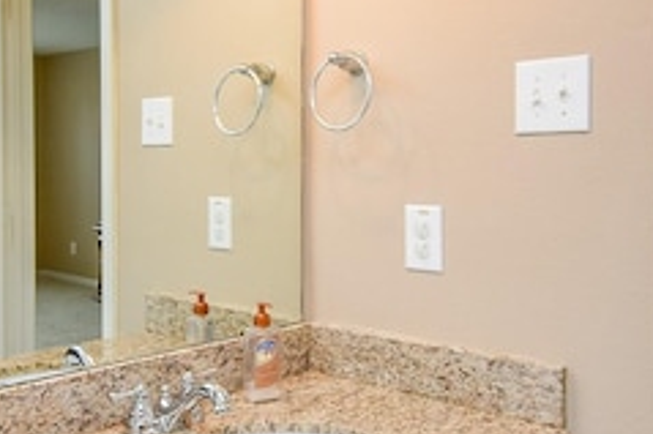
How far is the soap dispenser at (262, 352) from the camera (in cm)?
139.6
